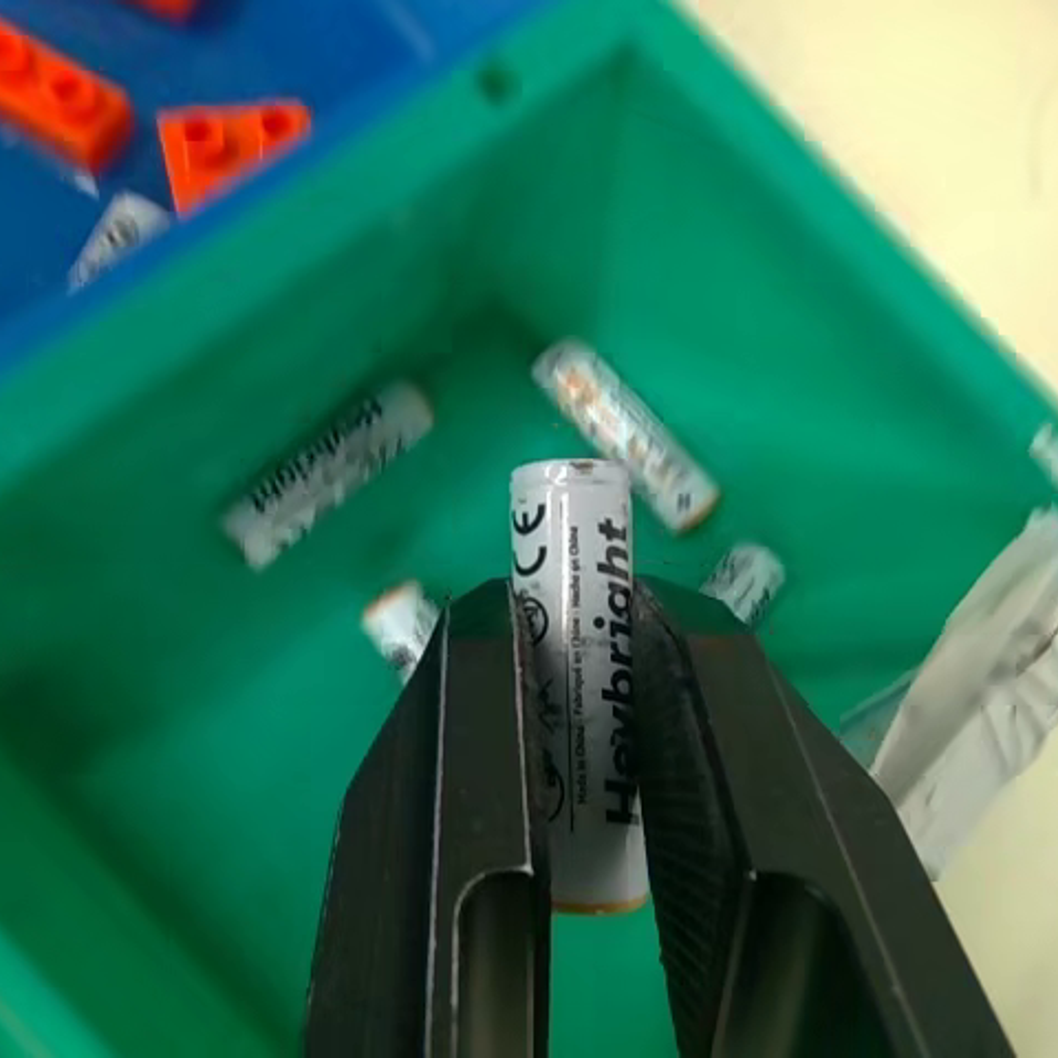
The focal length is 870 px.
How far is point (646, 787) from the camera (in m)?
0.080
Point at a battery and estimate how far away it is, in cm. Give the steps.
Position in the image: (576, 662)
Edges: (567, 461), (587, 911)
Apparent span = sqrt((587 - 567)^2 + (911 - 461)^2) = 450 px
Physical span: about 4.5 cm
Depth = focal length * physical span / apparent span = 870 * 4.5 / 450 = 8.7 cm
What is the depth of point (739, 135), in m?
0.119
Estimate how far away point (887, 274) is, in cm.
12.0
